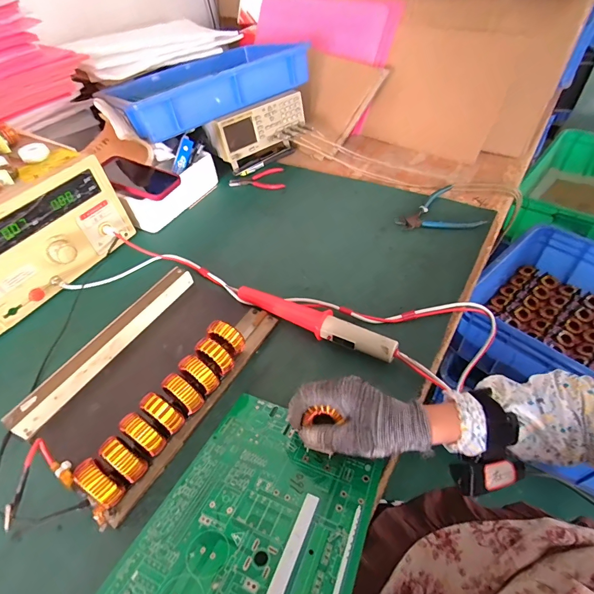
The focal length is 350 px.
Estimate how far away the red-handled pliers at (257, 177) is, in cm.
79.6
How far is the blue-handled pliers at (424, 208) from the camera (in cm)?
65.2
